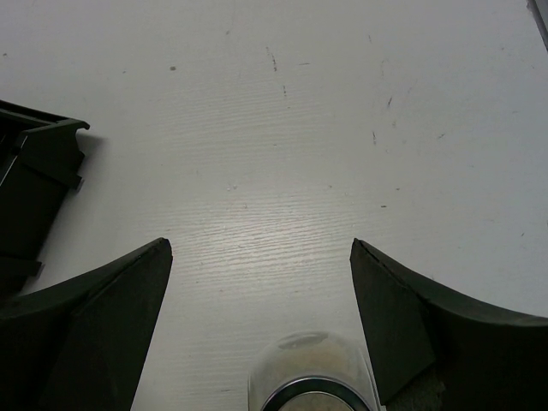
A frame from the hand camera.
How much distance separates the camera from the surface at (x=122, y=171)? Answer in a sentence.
It's about 34 centimetres away.

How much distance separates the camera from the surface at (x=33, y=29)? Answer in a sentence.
It's about 40 centimetres away.

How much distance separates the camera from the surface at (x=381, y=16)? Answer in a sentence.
It's about 36 centimetres away.

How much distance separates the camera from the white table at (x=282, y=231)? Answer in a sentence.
It's about 31 centimetres away.

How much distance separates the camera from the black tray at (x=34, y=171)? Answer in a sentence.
It's about 28 centimetres away.

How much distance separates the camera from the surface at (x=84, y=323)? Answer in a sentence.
It's about 8 centimetres away.

